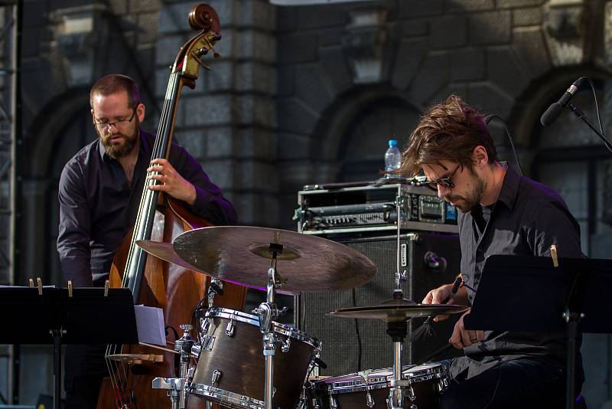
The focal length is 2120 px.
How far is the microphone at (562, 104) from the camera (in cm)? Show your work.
Opposite edges: (584, 76), (541, 125)
Actual span across the view ≈ 26.6 cm
Span in the image = √((584 - 541)² + (125 - 76)²) = 65 px
Distance from the camera = focal length × actual span / span in the image = 2120 × 26.6 / 65 = 867.6 cm
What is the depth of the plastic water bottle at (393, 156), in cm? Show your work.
Opposite edges: (392, 139), (392, 177)
Actual span across the view ≈ 22.1 cm
Span in the image = 177 - 139 = 38 px
Distance from the camera = focal length × actual span / span in the image = 2120 × 22.1 / 38 = 1232.9 cm
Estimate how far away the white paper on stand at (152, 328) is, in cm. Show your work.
Opposite edges: (148, 306), (152, 345)
Actual span across the view ≈ 14.6 cm
Span in the image = √((152 - 148)² + (345 - 306)²) = 39 px
Distance from the camera = focal length × actual span / span in the image = 2120 × 14.6 / 39 = 793.6 cm
